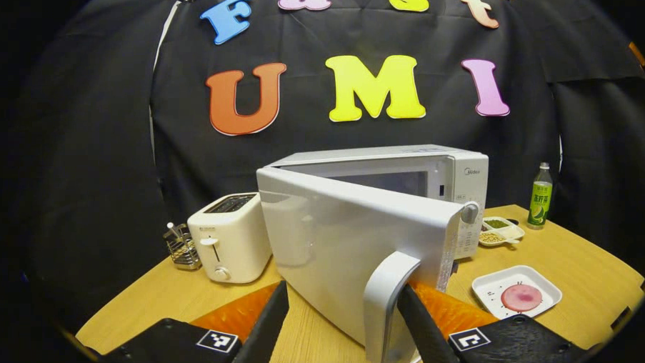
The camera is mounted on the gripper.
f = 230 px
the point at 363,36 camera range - 69.3 cm
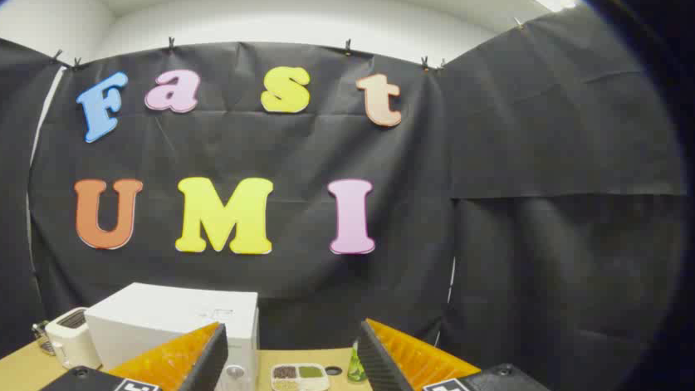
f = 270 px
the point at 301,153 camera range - 99.7 cm
